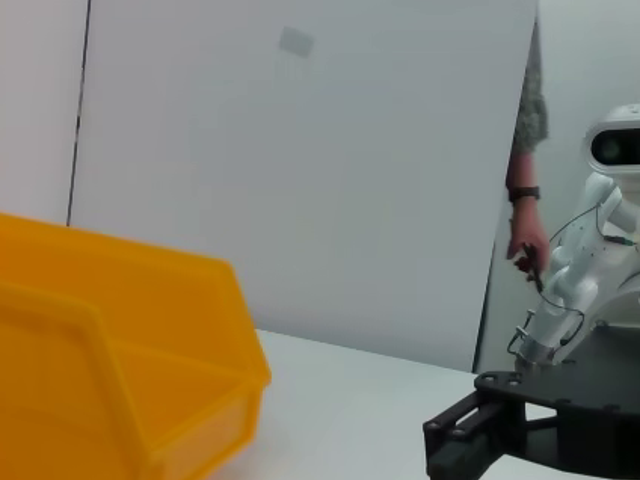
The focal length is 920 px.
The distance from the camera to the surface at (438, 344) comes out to 82.9 cm.
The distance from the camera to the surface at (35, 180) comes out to 79.6 cm.
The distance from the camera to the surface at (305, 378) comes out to 71.5 cm.
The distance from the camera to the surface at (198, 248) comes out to 85.3 cm.
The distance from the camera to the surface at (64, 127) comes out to 83.3 cm.
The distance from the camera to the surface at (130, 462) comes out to 39.1 cm.
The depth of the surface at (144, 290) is 52.1 cm.
